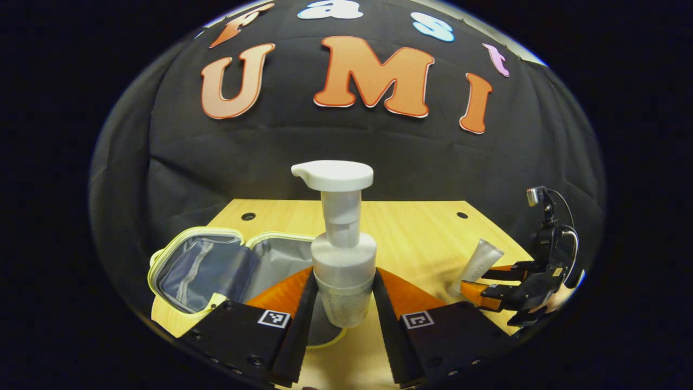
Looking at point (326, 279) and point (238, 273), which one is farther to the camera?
point (238, 273)

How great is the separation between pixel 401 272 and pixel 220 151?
2.481 feet

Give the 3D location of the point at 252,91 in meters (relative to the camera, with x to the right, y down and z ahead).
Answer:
(-0.297, -0.387, 0.392)

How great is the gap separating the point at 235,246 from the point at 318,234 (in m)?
0.260

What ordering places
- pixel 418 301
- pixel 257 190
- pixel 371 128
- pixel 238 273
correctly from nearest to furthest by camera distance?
pixel 418 301 < pixel 238 273 < pixel 371 128 < pixel 257 190

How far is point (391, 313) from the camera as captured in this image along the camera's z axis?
7.4 centimetres

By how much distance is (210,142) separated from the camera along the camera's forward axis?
49.0 centimetres

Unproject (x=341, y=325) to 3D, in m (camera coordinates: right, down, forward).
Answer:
(-0.004, 0.159, 0.142)

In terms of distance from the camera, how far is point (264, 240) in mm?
402

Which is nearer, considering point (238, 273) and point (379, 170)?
point (238, 273)

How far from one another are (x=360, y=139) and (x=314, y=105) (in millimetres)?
198

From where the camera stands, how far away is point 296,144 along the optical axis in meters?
0.544

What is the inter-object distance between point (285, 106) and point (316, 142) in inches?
6.81

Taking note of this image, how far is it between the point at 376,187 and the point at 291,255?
42.6cm

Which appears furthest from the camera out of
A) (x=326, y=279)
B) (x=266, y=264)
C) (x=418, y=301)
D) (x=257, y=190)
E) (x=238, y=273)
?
(x=257, y=190)

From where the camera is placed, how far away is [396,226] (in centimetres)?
56.3

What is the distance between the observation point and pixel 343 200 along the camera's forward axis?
3.50 inches

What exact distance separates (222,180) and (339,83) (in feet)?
2.024

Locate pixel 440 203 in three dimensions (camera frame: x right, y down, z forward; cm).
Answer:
(45.3, 3.1, 73.3)

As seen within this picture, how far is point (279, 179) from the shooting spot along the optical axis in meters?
0.630

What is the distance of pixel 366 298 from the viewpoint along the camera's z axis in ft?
0.407

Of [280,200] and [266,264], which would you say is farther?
[280,200]

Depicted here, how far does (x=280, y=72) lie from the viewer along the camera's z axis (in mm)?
372
